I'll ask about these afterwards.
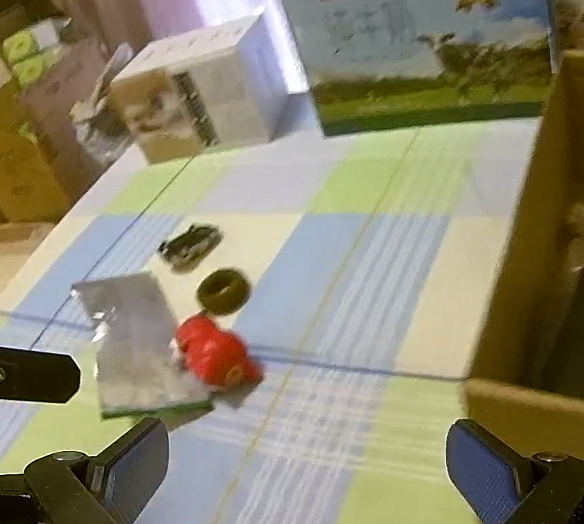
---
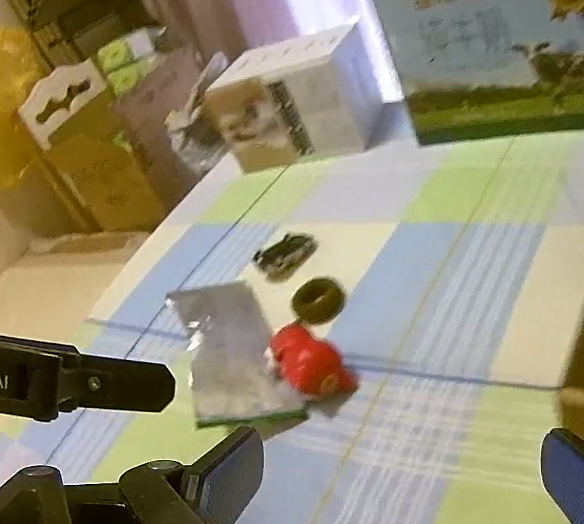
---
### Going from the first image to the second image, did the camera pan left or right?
left

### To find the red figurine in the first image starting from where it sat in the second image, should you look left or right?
left

